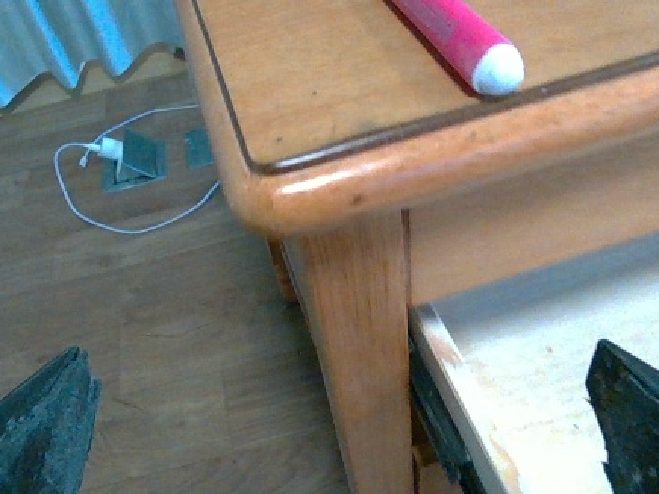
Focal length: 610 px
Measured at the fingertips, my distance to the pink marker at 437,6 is 14.3 centimetres.
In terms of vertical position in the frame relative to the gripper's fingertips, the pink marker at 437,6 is further up.
